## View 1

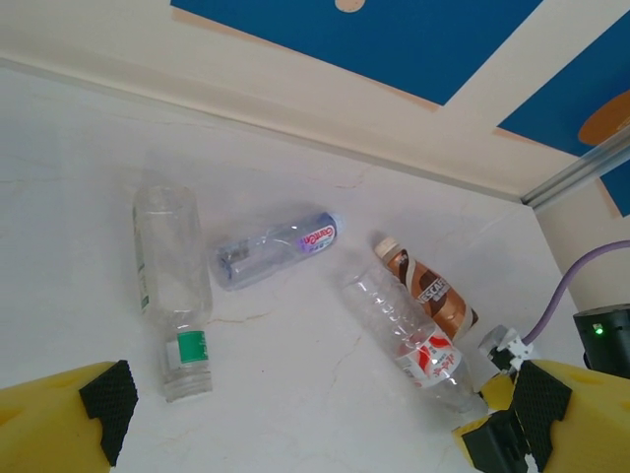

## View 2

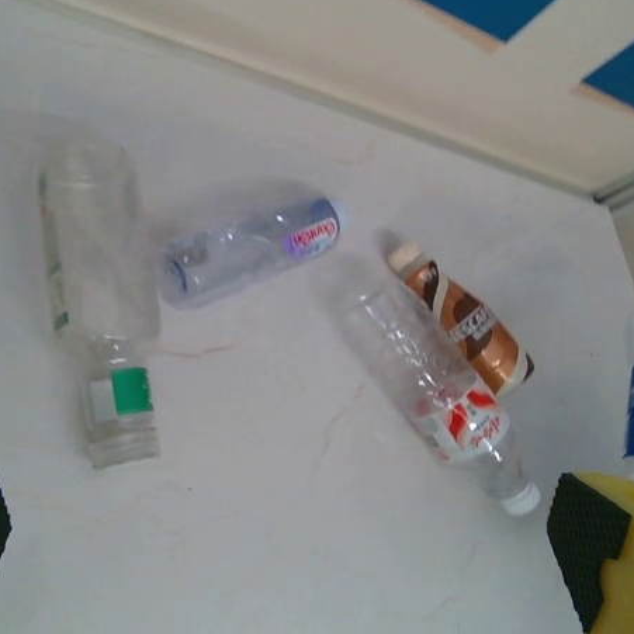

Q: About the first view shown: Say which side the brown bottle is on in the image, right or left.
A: Right.
